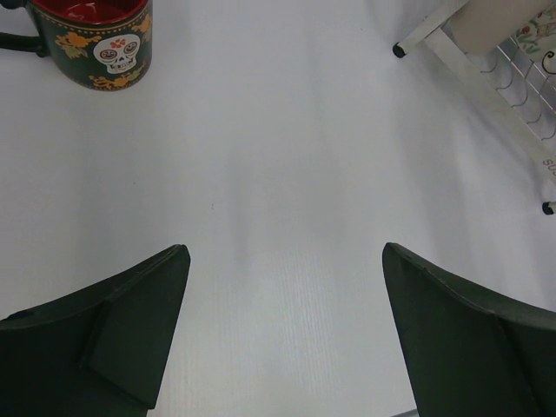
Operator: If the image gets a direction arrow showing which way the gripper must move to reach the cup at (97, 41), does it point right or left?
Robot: left
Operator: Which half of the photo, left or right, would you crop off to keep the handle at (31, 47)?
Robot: right
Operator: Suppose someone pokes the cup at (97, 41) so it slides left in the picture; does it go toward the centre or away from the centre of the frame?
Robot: away from the centre
